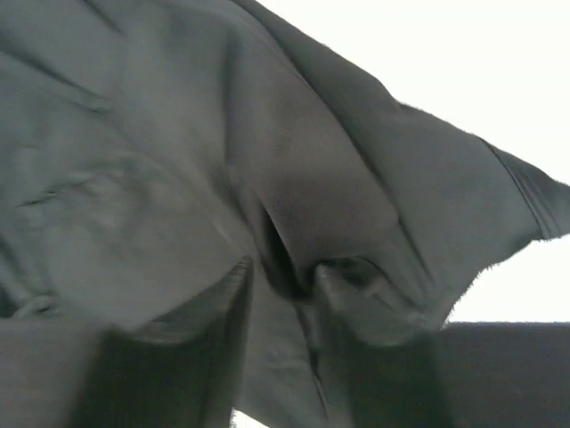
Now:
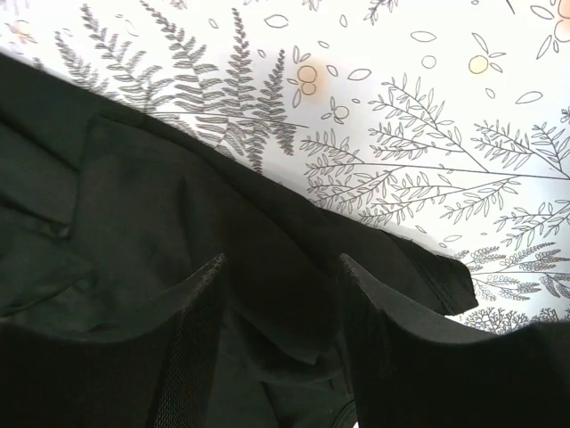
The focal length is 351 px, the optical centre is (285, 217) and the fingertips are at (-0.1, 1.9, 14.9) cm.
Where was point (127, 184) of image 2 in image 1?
[173, 42]
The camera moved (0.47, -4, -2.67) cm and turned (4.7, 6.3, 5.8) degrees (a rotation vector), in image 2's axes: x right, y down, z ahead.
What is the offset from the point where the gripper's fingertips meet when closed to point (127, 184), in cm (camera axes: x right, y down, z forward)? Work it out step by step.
In image 1: (173, 42)
Lens distortion: small
With the camera's turn undone = (173, 42) rotated by (-4.7, -6.3, -5.8) degrees = (118, 84)
Shift in y = 84 - 184 = -100 px
Pixels from centre = 84 - 217 = -133 px
Depth = (focal length × move down - pixels from centre × move ahead) / shift = (351 × (-4) - (-133) × (-2.67)) / (-100) = (-1404 - 355.11) / (-100) = -1759.11 / (-100) = 17.6 cm
Right of the camera = (x - centre x) × depth / focal length = (127 - 285) × 17.6 / 351 = -7.9 cm
Down from the camera = (y - centre y) × depth / focal length = (184 - 217) × 17.6 / 351 = -1.7 cm
From the fingertips = (right, down, depth) - fingertips = (-7.9, -1.7, 17.6) - (-0.1, 1.9, 14.9) = (-7.8, -3.6, 2.7) cm
If I closed now, would that point be between the fingertips? no
